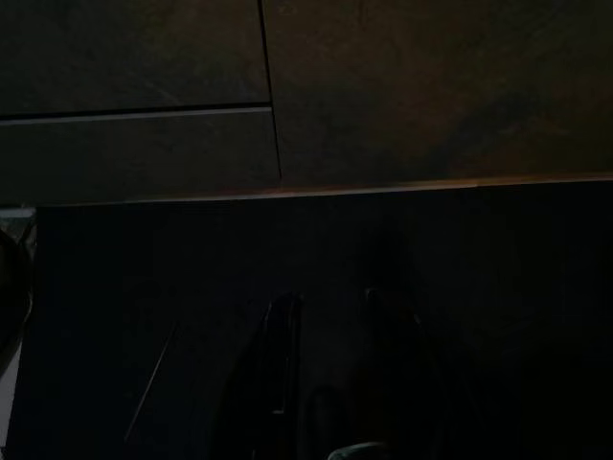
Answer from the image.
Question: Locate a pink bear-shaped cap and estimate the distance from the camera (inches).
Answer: can't see any pink bear-shaped cap

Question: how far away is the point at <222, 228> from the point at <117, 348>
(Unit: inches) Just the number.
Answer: 11.0

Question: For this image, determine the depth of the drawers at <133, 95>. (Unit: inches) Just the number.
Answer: 15.2

